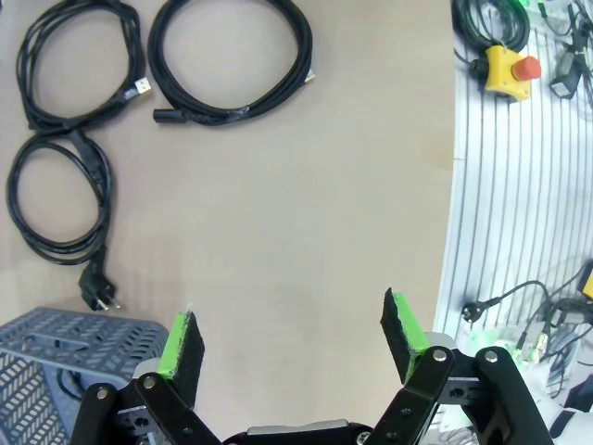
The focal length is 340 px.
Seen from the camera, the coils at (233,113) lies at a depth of 29.8 centimeters.
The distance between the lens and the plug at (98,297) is 29.9 centimeters.
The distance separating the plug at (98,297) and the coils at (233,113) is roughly 22.8 centimeters.
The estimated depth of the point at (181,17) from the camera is 28.9 centimeters.
